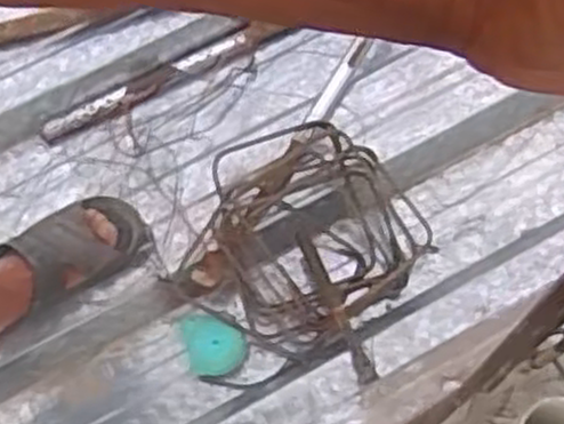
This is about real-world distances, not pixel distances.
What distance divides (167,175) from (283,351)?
289mm

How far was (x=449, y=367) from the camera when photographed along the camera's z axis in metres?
1.113

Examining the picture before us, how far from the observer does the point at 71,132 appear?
4.309 feet

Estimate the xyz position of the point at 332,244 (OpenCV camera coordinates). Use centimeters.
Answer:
(7.0, 4.4, 123.7)

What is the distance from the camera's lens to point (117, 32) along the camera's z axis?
4.290ft

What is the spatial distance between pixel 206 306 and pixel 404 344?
0.276 m

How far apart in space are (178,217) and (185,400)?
24.1 centimetres

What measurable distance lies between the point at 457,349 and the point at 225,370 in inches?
11.98

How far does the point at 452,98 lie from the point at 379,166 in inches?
6.06

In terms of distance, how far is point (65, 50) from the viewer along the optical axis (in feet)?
4.302

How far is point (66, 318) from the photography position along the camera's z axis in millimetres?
1197

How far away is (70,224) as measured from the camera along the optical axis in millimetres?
1162

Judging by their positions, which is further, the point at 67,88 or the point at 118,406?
the point at 67,88

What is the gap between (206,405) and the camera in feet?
3.854

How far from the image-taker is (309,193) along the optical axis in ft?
3.960

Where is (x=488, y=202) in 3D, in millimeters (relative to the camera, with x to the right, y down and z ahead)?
(290, -13, 1248)

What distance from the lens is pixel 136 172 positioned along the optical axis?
1248 mm

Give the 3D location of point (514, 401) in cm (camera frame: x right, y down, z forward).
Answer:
(29.2, 23.8, 110.9)

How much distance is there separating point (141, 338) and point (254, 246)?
0.199m

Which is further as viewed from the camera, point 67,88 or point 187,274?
point 67,88

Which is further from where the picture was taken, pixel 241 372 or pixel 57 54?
pixel 57 54
